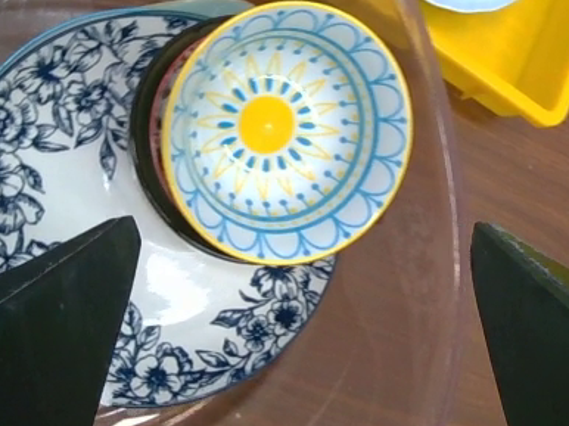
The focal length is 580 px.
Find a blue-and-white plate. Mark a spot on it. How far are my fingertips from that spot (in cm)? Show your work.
Where the fingertips would meet: pixel (301, 232), depth ≈ 14.8 cm
Blue-and-white plate: pixel (40, 170), depth ≈ 30.4 cm
Ahead = object depth - fingertip depth = 30.4 - 14.8 = 15.6 cm
Right of the fingertips ≈ -14.8 cm
Down from the fingertips ≈ -0.7 cm
Total distance = √(ahead² + right² + down²) = √(15.6² + (-14.8)² + (-0.7)²) = 21.5 cm
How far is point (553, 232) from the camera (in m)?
0.505
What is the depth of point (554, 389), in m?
0.095
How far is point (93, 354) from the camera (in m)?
0.119
